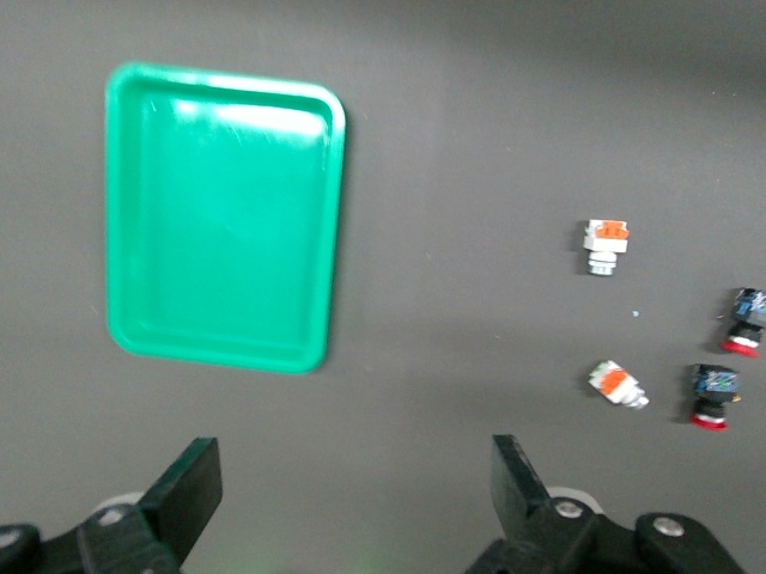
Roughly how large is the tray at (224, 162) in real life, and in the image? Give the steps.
Physical size ≈ 33.3 cm
Edge pixels: (203, 361), (229, 74)
Size in pixels = √((229 − 203)² + (361 − 74)²) = 288 px
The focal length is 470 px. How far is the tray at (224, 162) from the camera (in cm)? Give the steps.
Distance = focal length × physical size ÷ size in pixels = 470 × 33.3 ÷ 288 = 54.3 cm
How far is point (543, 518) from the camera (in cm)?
10.3
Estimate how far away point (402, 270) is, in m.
0.560
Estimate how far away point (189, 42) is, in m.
0.514
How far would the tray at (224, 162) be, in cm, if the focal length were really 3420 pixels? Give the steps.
Distance = focal length × physical size ÷ size in pixels = 3420 × 33.3 ÷ 288 = 395.4 cm
